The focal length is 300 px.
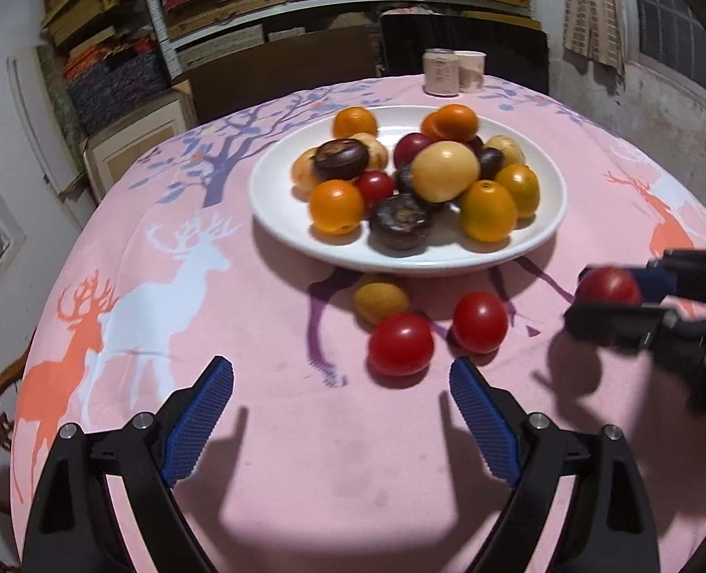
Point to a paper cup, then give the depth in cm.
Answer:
[471, 71], 41.3 cm

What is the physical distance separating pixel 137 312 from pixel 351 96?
0.497 m

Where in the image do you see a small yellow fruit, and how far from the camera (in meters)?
(380,298), 0.145 meters

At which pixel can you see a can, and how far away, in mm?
[438,72], 406 mm

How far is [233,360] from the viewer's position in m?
0.154

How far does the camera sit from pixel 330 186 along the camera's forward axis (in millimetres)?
182

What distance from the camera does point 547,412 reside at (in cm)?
11.3

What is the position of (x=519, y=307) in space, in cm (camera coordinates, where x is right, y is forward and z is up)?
(9.8, 15.5, -1.3)

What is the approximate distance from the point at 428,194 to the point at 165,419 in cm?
16.8

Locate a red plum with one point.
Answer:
(607,286)

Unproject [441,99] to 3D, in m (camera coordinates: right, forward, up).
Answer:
(0.159, 0.428, 0.326)

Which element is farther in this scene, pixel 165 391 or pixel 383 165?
pixel 383 165

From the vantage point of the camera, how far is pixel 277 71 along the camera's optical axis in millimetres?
1002

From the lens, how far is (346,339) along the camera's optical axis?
156mm

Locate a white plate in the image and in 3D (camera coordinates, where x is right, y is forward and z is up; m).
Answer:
(277,204), at (-0.057, 0.213, 0.062)

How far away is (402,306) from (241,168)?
269 mm

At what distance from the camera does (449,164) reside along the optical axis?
154mm

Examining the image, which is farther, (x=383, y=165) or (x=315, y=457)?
(x=383, y=165)

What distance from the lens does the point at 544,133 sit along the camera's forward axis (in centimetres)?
31.0

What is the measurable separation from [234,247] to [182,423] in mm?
172

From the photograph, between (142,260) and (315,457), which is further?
(142,260)

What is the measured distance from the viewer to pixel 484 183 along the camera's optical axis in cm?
15.8
